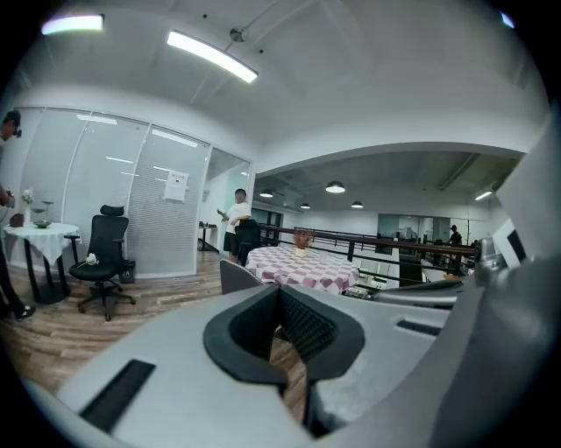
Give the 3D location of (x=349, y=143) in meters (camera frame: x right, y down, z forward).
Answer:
(1.005, -1.123, 1.603)

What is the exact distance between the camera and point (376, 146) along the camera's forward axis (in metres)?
1.367

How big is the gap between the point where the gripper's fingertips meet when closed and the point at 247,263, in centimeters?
104.5

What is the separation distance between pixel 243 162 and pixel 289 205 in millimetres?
3820

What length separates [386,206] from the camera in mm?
5025

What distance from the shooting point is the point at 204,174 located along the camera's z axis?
2118mm

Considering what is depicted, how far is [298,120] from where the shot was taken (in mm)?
2281

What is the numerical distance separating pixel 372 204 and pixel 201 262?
689.5cm

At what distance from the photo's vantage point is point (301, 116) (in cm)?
223.6

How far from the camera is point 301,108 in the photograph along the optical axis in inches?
87.39

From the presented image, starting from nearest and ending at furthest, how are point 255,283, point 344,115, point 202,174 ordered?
point 255,283 < point 344,115 < point 202,174

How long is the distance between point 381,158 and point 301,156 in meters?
3.142

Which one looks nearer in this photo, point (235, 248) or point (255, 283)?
point (255, 283)

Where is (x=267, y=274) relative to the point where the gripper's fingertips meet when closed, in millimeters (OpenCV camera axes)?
(-81, 296, 723)

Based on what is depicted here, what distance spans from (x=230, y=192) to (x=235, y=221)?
1291 mm

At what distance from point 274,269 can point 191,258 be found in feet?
6.343

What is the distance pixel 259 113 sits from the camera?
264.1 centimetres

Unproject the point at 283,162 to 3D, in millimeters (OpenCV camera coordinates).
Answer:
(91, -1152, 2447)

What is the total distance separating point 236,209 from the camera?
2541 millimetres

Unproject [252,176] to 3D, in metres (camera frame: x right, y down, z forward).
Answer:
(-0.609, -1.025, 2.885)

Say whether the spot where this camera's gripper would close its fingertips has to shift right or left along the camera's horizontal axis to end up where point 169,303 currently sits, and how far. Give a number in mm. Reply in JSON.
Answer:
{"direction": "left", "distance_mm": 1297}

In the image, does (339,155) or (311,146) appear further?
(311,146)

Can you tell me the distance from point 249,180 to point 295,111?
1.819 meters

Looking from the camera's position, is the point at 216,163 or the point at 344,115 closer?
the point at 344,115

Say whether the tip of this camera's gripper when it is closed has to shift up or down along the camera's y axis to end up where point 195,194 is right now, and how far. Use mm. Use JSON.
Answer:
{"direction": "up", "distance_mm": 511}

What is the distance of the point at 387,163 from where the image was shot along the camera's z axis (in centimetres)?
340.5

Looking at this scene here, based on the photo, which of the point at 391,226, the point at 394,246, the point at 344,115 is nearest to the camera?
the point at 394,246
